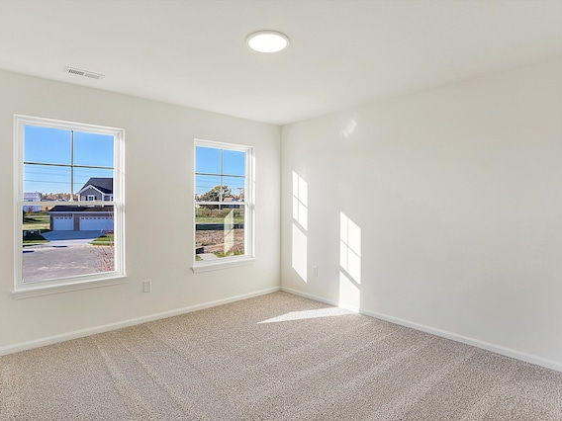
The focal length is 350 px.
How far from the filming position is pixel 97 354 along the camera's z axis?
298cm

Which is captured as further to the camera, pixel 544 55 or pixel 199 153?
pixel 199 153

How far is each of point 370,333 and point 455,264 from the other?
1057mm

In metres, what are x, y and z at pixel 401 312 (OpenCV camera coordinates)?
(1.28, 1.09, 3.72)

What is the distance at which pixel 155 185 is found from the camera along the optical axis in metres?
3.86

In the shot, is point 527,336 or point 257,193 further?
point 257,193

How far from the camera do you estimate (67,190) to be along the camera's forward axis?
3400 millimetres

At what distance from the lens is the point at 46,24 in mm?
2214

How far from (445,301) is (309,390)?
172 cm

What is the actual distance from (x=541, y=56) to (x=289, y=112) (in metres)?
2.50

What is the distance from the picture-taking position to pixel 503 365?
9.20 ft

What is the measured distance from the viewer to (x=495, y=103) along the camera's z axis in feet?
9.95

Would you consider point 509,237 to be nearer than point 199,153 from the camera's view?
Yes

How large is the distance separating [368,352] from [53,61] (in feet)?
11.7

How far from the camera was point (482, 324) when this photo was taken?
123 inches

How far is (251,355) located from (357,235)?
73.5 inches

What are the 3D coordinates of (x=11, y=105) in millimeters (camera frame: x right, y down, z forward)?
(-2326, -909, 2984)

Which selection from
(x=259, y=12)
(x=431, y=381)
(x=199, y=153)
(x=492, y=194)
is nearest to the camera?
(x=259, y=12)

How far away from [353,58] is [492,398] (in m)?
2.63

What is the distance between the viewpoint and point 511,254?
296 cm

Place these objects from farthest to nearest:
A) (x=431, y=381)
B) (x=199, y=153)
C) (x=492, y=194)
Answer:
(x=199, y=153) → (x=492, y=194) → (x=431, y=381)

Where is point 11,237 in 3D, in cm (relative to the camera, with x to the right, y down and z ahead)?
(-234, 24, 301)

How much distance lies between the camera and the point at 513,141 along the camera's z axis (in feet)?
9.66
